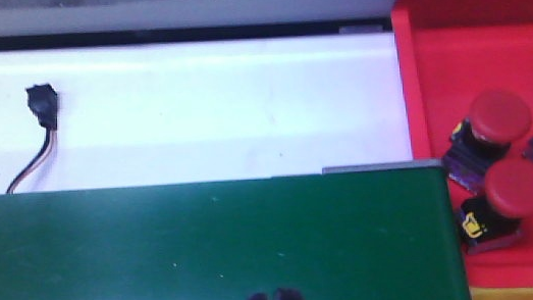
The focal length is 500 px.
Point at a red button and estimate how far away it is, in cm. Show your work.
Pixel: (519, 190)
Opposite edges: (518, 158), (518, 217)
Span in the image = 217 − 158 = 59 px
Real span ≈ 3.6 cm
Distance from the camera = focal length × real span ÷ span in the image = 500 × 3.6 ÷ 59 = 30.5 cm
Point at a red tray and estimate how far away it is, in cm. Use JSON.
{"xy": [523, 38], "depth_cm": 42.8}
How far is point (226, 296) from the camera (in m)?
0.287
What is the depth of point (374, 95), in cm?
41.8
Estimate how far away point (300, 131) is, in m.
0.409
